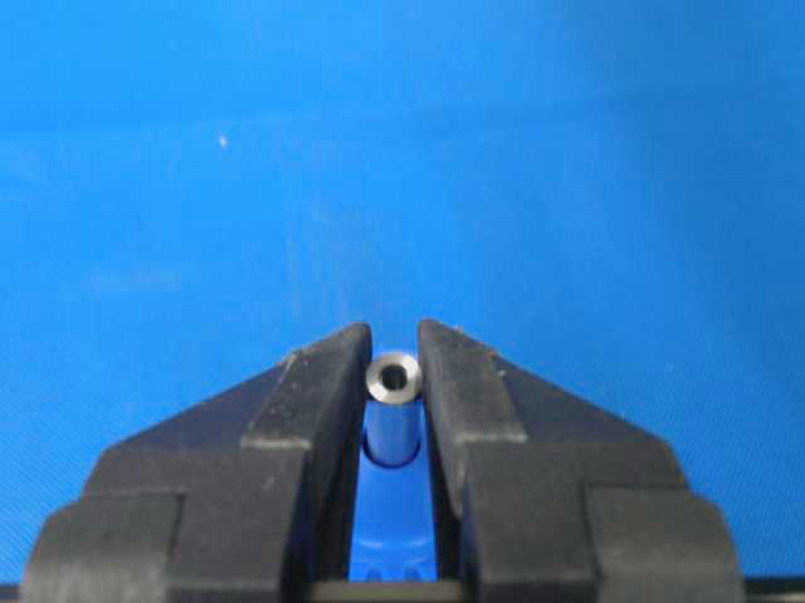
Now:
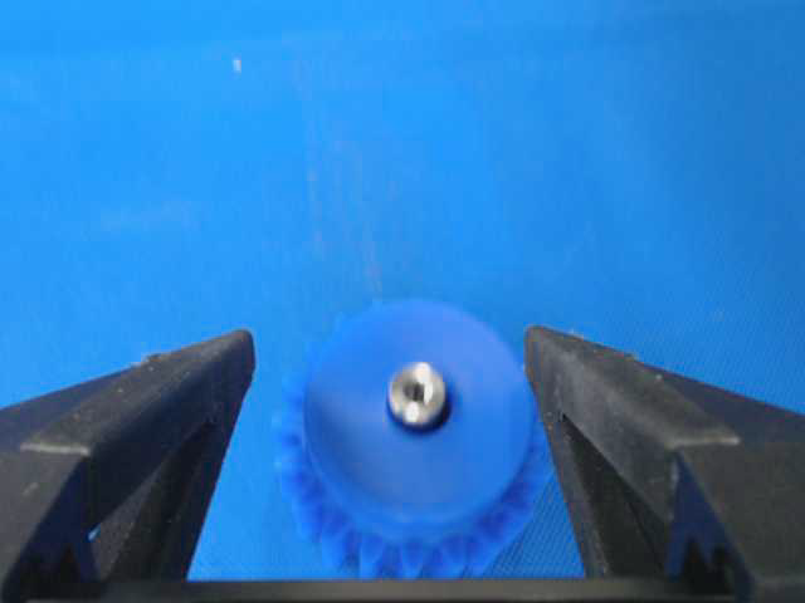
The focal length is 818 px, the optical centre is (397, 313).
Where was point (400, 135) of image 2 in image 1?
[373, 202]
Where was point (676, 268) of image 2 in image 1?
[628, 323]
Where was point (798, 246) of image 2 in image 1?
[740, 302]
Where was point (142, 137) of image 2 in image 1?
[134, 206]
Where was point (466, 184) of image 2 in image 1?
[434, 247]
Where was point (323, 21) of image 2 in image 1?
[302, 98]
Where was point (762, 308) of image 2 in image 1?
[708, 359]
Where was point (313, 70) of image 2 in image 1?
[293, 143]
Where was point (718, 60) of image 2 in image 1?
[665, 131]
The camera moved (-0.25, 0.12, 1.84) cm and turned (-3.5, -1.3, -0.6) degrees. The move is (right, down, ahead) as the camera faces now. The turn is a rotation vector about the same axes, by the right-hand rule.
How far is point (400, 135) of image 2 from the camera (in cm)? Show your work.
In image 1: (373, 202)
Lens distortion: small
Corrected for the turn = (373, 202) rotated by (3.5, 1.3, 0.6) degrees = (393, 151)
Parallax in y = 151 - 135 = 16 px
Pixels from centre = 151 - 313 = -162 px
Depth = (focal length * move down - pixels from centre * move ahead) / parallax = (818 * 0.12 - (-162) * 1.84) / 16 = (98.16 - (-298.08)) / 16 = 396.24 / 16 = 24.8 cm
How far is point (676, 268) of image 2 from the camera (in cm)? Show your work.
In image 1: (628, 323)
Lens distortion: small
Corrected for the turn = (628, 323) rotated by (3.5, 1.3, 0.6) degrees = (649, 275)
Parallax in x = 649 - 676 = -27 px
Pixels from centre = 649 - 397 = 252 px
Depth = (focal length * move right - pixels from centre * move ahead) / parallax = (818 * (-0.25) - 252 * 1.84) / (-27) = (-204.5 - 463.68) / (-27) = -668.18 / (-27) = 24.7 cm
